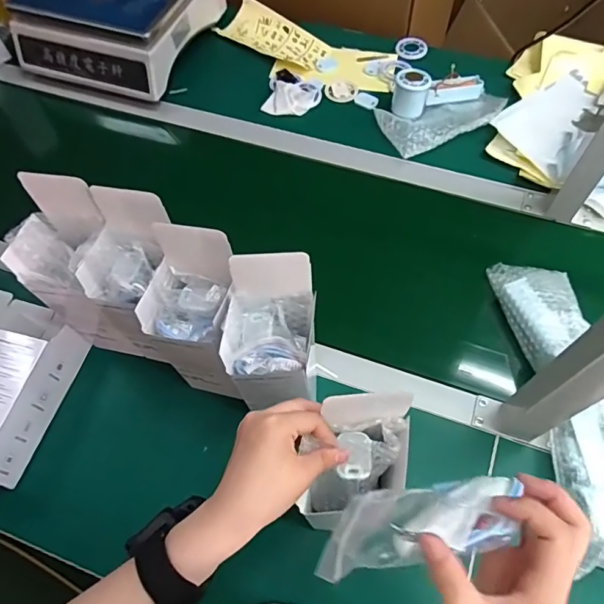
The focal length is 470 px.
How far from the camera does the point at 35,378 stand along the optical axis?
543mm

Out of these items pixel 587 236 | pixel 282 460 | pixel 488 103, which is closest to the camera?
pixel 282 460

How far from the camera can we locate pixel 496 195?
2.393ft

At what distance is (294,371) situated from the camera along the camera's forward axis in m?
0.440

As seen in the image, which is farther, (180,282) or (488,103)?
(488,103)

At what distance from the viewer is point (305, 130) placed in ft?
2.706

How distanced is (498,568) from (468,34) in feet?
5.313

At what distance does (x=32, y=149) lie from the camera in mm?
1175

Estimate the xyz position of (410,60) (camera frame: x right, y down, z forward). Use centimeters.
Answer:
(20.0, -44.1, 89.4)

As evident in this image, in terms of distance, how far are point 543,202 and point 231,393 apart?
531 mm

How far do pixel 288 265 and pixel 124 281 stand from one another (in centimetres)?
17.4

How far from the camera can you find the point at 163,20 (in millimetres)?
784

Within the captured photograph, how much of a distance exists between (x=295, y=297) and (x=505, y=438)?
0.321 m

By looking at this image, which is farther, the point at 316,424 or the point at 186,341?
the point at 186,341

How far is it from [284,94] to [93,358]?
529 millimetres

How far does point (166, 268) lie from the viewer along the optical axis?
0.457 m

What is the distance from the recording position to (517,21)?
5.191 ft

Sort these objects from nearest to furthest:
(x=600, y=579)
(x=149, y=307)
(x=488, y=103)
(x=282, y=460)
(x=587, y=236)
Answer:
(x=282, y=460) < (x=149, y=307) < (x=600, y=579) < (x=587, y=236) < (x=488, y=103)

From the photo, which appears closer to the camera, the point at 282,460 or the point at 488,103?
the point at 282,460

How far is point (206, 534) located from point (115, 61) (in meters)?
0.784

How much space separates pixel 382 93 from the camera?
835 millimetres

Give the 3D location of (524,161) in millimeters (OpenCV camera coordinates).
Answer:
(345, -215, 742)

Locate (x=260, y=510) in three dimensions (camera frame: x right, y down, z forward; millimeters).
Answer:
(-29, 147, 322)
